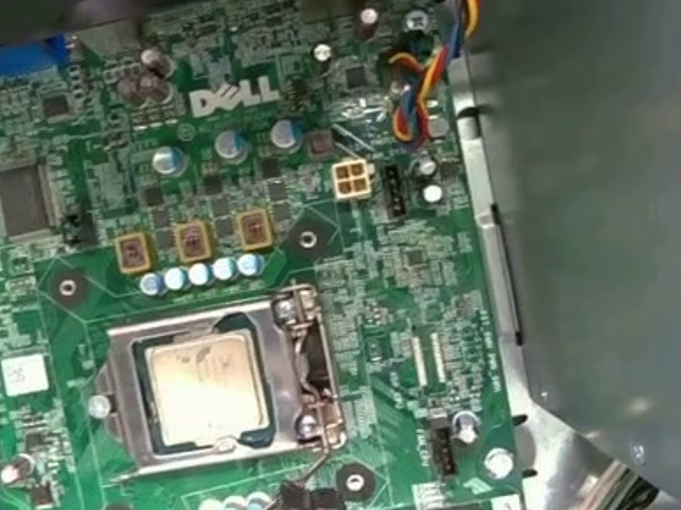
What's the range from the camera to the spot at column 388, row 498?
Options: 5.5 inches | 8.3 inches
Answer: 8.3 inches
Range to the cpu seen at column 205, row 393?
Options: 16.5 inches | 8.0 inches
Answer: 8.0 inches
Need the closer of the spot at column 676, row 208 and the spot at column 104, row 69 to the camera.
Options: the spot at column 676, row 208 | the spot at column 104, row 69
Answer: the spot at column 676, row 208
